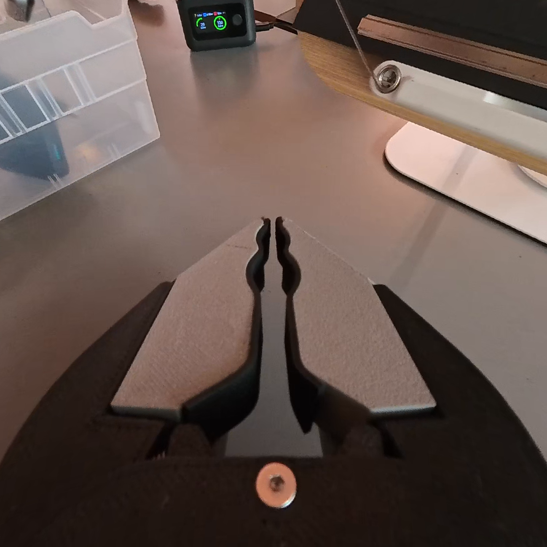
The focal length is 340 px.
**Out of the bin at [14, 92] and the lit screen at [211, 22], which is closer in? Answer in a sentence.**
It looks like the bin is nearer.

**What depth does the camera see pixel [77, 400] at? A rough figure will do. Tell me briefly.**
Roughly 7 cm from the viewpoint.

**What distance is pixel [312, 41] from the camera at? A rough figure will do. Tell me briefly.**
Roughly 18 cm from the viewpoint.

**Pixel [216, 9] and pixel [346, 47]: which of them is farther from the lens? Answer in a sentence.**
Pixel [216, 9] lies farther out.

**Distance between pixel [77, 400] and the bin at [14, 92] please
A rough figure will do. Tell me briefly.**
21 cm or so.

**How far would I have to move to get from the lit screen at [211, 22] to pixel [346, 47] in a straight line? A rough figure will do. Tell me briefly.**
24 cm

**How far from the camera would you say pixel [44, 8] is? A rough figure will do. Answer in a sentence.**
Pixel [44, 8] sits about 31 cm away.

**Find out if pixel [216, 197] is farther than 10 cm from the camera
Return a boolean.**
True

